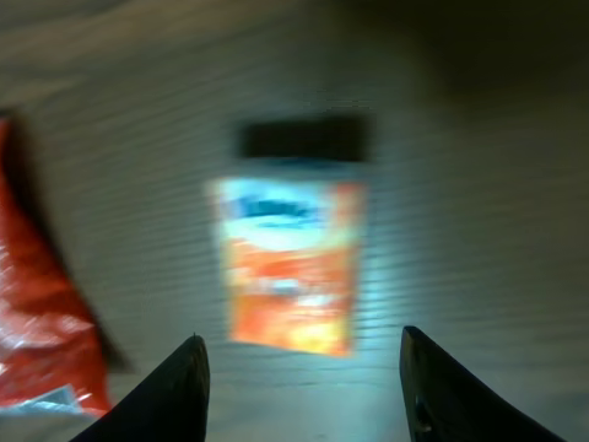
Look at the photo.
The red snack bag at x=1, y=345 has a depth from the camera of 18.9 centimetres.
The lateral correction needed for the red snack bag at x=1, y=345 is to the left.
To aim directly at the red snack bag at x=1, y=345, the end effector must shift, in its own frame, down.
